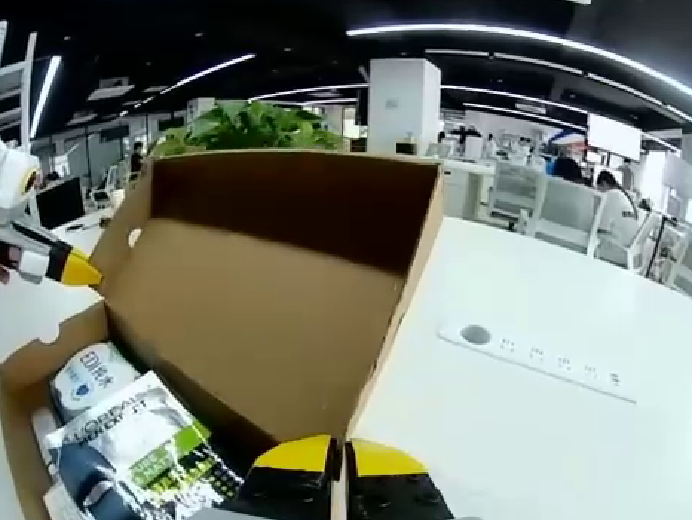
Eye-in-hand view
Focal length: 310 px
which is deeper the spot at (x=464, y=66) or the spot at (x=576, y=208)
Farther: the spot at (x=464, y=66)
Which is at less depth: the spot at (x=565, y=287) or the spot at (x=441, y=446)?
It's the spot at (x=441, y=446).
What's the depth of the spot at (x=360, y=91) in this frame?
Estimated at 561.9 cm.
Measure the spot at (x=523, y=456) to the spot at (x=116, y=335), straight line.
Best guess: 40.8 cm.
Find which of the spot at (x=523, y=456) and the spot at (x=116, y=335) lies farther from the camera.
The farther one is the spot at (x=116, y=335).
Estimate how far the spot at (x=360, y=91) lies from the spot at (x=565, y=287) in the physical scene.
Estimated: 614.7 cm.
